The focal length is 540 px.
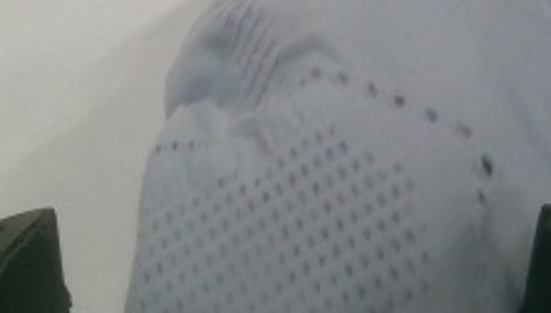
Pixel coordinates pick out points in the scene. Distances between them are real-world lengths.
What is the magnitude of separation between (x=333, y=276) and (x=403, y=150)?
0.026 meters

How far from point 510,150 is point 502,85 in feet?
0.046

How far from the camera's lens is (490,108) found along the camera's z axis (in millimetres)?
100

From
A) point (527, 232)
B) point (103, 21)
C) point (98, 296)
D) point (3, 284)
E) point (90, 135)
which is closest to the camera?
point (3, 284)

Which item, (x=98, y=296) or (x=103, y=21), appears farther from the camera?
(x=103, y=21)

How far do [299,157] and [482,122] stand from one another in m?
0.034

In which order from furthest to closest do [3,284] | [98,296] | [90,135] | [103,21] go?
[103,21]
[90,135]
[98,296]
[3,284]

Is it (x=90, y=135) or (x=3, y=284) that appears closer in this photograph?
(x=3, y=284)

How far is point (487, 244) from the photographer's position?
90 mm

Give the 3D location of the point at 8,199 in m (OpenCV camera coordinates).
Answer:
(-0.094, 0.015, 0.182)

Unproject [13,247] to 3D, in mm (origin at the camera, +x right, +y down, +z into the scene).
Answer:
(-40, 14, 78)

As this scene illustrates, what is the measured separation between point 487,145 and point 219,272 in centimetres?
5.2

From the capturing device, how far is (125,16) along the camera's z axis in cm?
22.1

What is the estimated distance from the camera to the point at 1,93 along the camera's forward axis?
0.649 feet

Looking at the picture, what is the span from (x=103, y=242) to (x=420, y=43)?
0.420 ft

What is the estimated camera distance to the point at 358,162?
0.088 meters

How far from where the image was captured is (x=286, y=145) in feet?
0.298

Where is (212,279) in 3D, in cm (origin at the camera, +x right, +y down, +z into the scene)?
(-1.2, 2.3, 9.9)

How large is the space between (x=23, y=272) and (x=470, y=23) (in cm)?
9.4

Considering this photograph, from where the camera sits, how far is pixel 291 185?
0.088 meters

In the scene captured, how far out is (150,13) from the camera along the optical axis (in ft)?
0.735

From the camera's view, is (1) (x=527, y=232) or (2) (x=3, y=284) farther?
(1) (x=527, y=232)

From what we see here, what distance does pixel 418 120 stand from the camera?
9.3 cm
